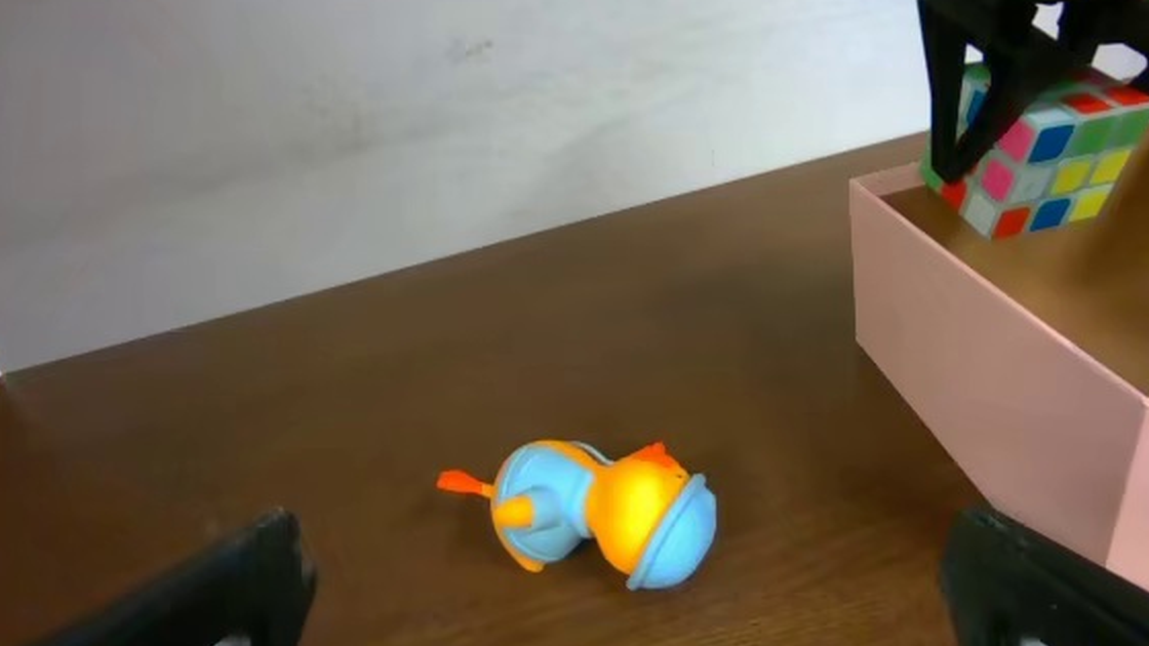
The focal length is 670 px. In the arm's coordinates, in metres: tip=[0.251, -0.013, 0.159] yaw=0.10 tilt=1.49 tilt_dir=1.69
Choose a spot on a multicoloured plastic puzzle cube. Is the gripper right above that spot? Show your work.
Multicoloured plastic puzzle cube: pixel (1041, 142)
Where the gripper would land: below the image
Error right in the image ≈ 0.157 m
Error up in the image ≈ 0.194 m
Image right, in the arm's axes = (cos(yaw), sin(yaw)) = (cos(0.10), sin(0.10)) = (0.995, 0.100)
Image up, in the arm's axes = (-sin(yaw), cos(yaw)) = (-0.100, 0.995)
Move = error right × image right + error up × image up = 0.157 × (0.995, 0.100) + 0.194 × (-0.100, 0.995) = (0.137, 0.209) m
Target = tip + move = (0.251, -0.013) + (0.137, 0.209) = (0.388, 0.196) m
Length of the move = √(0.137² + 0.209²) = 0.250 m
Lined up (within 0.02 m)? 0.250 ≥ 0.02, so no
